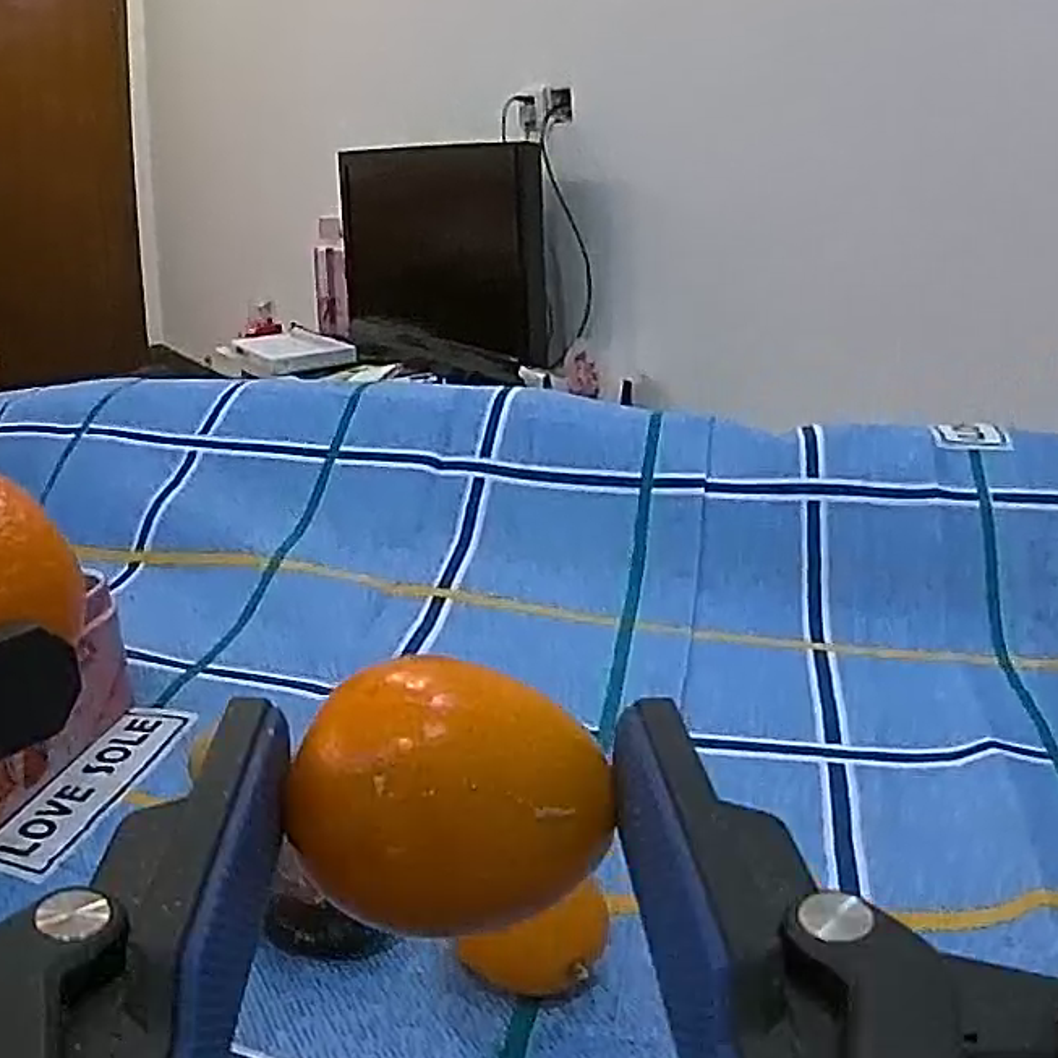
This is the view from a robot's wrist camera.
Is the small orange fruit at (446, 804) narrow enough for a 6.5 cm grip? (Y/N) Y
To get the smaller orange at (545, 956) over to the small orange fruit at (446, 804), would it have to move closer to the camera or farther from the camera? closer
